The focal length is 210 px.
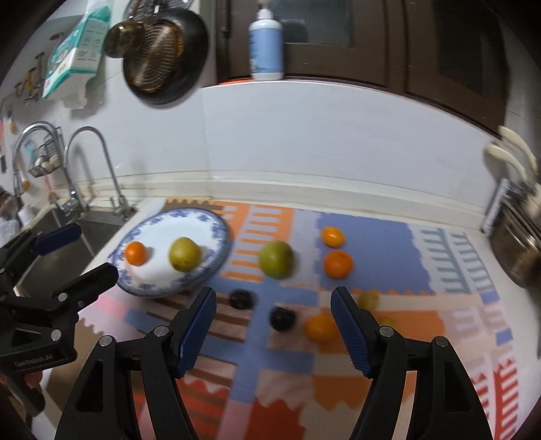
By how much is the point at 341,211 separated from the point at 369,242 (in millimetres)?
98

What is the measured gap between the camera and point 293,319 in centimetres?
20.9

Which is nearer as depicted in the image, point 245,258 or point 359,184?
point 245,258

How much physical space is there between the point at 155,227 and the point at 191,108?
9.86 inches

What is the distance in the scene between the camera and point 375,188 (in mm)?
384

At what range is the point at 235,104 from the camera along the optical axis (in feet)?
1.09

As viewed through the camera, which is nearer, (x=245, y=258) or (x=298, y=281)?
(x=298, y=281)

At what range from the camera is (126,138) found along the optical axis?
15.69 inches

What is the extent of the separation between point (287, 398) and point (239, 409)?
0.05m

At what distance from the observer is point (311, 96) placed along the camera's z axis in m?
0.30

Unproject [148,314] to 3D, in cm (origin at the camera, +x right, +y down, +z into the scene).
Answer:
(-16.5, 10.8, 22.4)

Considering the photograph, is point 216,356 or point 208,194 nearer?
point 216,356

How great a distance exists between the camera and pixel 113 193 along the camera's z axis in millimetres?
500

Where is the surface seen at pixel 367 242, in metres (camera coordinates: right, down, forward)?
(0.159, 0.016, 0.331)

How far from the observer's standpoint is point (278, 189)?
416 mm

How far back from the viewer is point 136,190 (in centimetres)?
48.0

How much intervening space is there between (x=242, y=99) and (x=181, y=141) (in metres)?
0.17
